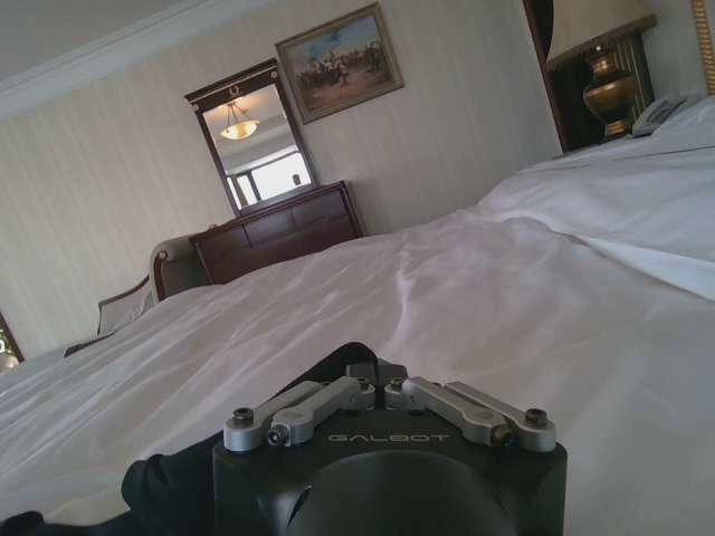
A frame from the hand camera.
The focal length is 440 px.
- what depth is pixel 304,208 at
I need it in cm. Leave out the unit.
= 293.0
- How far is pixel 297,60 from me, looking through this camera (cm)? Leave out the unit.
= 320.1
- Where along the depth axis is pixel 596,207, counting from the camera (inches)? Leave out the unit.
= 20.8
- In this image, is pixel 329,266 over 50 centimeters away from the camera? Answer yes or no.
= yes
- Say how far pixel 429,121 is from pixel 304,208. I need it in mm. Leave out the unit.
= 1160
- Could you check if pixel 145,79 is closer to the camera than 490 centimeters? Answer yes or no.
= yes
